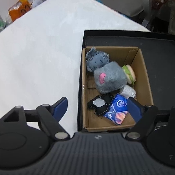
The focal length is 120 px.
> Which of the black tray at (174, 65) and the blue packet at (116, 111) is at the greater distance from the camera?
the black tray
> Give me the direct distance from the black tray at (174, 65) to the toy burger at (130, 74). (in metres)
roughly 0.225 metres
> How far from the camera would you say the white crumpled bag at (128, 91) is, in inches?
roughly 12.6 inches
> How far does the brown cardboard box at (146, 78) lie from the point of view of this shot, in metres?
roughly 0.284 metres
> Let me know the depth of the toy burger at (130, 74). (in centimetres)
roughly 33.2 centimetres
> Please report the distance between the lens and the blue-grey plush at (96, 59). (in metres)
roughly 0.330 metres
